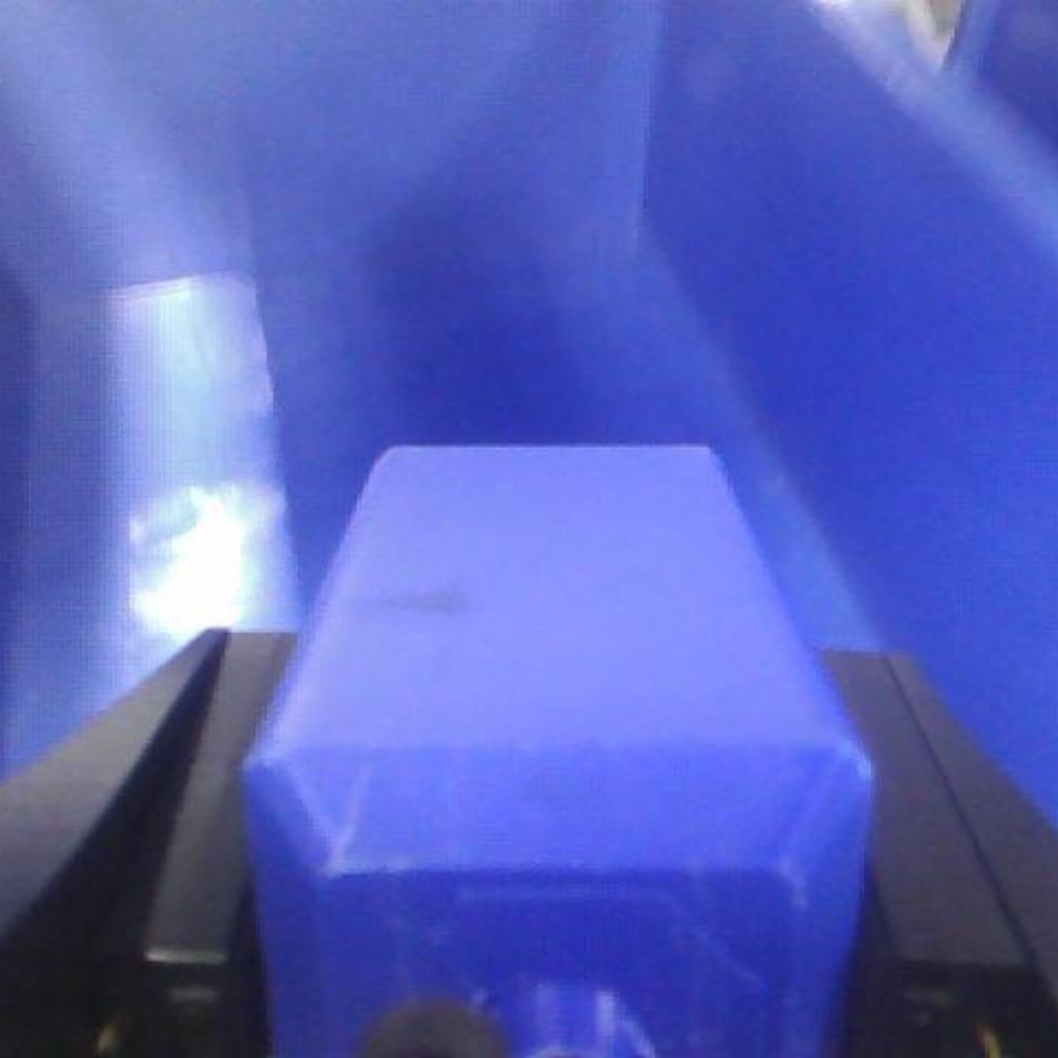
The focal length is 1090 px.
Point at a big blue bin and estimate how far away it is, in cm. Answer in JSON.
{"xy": [188, 254], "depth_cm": 49.4}
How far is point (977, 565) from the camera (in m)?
0.31
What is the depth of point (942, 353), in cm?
31.2
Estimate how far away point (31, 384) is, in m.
0.46
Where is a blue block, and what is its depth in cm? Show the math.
Location: (560, 781)
Edges: (254, 752), (860, 752)
Apparent size = 860 - 254 = 606 px
Physical size ≈ 4.2 cm
Depth = focal length * physical size / apparent size = 1090 * 4.2 / 606 = 7.6 cm
